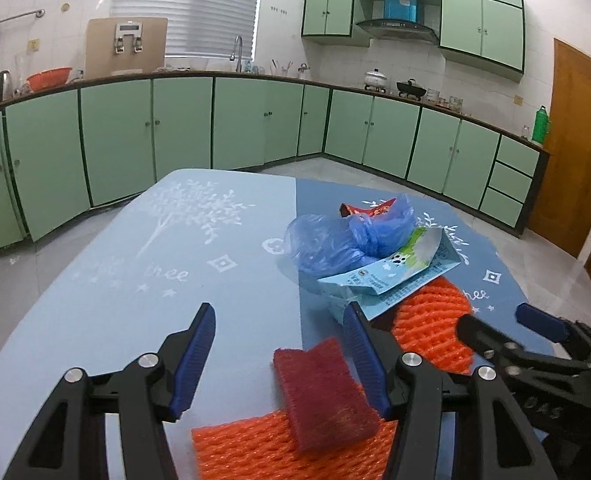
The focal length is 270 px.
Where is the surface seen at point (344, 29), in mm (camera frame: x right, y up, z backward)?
(526, 2099, -2071)

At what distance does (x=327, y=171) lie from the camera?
232.3 cm

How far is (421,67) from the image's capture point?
212.1 cm

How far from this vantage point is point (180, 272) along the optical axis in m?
0.249

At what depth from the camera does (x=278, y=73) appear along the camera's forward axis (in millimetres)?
2402

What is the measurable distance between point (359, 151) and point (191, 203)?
7.718ft

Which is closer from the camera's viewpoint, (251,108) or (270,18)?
(251,108)

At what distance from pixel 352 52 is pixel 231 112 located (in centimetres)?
187.4

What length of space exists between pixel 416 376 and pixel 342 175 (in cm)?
232.7

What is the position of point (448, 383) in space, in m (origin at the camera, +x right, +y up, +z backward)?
(0.050, -0.046, -0.068)

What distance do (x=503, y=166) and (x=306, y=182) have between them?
2028 mm

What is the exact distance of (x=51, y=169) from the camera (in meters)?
0.907

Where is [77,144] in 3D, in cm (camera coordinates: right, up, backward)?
(-110.9, 49.2, -98.9)

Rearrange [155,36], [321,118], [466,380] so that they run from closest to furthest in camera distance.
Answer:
[466,380]
[155,36]
[321,118]

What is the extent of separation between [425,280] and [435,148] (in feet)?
7.298

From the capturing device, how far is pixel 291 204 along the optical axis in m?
0.414

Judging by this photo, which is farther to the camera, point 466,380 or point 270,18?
point 270,18

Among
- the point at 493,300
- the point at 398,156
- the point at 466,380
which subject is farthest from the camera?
the point at 398,156

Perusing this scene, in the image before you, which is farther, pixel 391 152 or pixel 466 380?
pixel 391 152

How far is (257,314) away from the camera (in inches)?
8.67

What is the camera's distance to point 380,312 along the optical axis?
181 mm

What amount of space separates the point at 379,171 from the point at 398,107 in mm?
635

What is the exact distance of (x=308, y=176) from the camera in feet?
7.006
